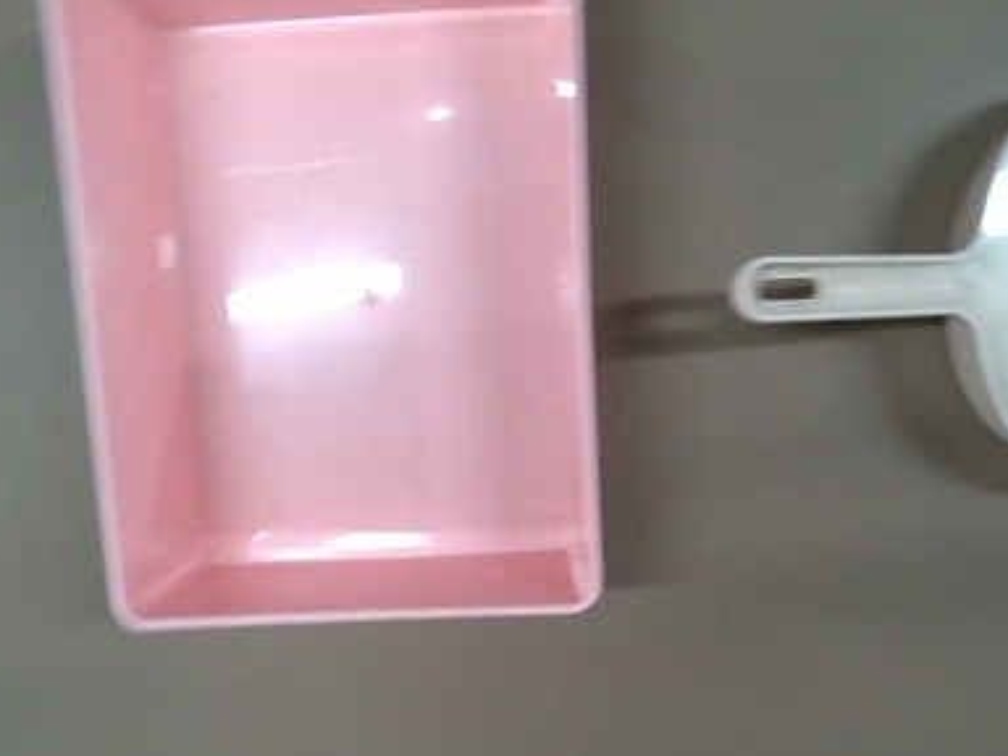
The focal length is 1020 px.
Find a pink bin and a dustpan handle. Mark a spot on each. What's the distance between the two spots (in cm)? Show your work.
Pink bin: pixel (324, 171), depth ≈ 56.3 cm
Dustpan handle: pixel (778, 290), depth ≈ 50.5 cm
Difference across the image ≈ 25.0 cm
Depth difference = 56.3 − 50.5 = 5.8 cm
Distance = √(difference across the image² + depth difference²) = √(25.0² + 5.8²) = 25.7 cm
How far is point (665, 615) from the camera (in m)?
0.595
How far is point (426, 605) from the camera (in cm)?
49.7
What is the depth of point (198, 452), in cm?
58.7
